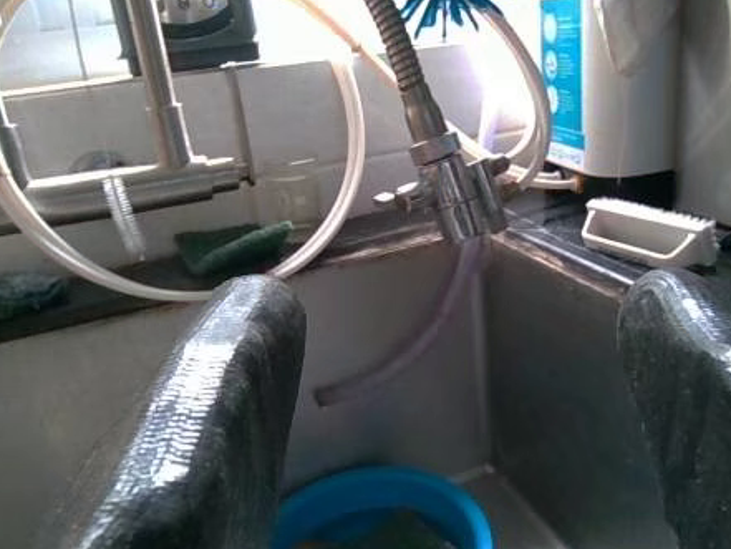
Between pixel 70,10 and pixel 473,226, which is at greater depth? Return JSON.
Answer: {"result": "pixel 70,10"}
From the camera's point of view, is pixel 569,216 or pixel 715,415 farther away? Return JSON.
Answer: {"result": "pixel 569,216"}
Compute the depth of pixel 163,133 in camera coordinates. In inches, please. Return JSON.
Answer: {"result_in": 16.3}
